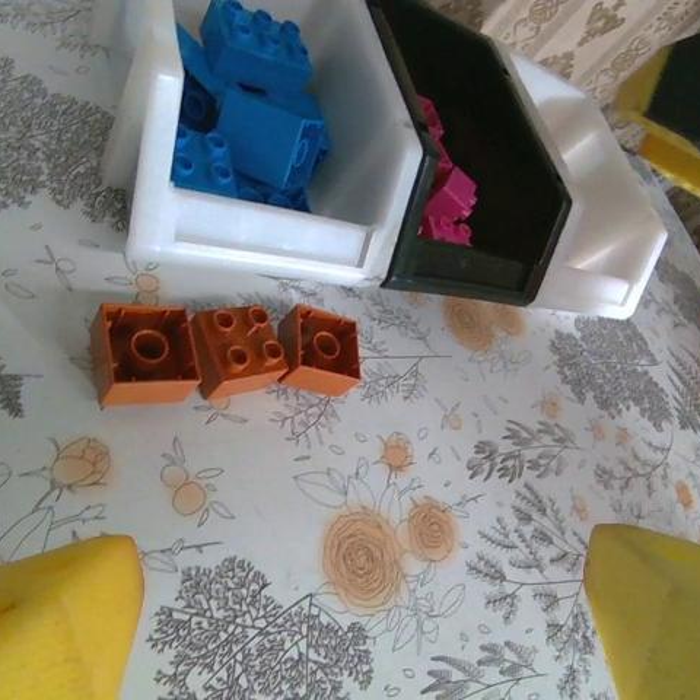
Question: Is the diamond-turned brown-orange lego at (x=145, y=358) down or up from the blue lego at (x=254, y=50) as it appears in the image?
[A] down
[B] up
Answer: A

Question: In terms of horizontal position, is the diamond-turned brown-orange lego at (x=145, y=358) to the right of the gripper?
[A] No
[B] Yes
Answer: A

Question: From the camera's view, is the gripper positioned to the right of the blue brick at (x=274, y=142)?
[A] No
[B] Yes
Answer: B

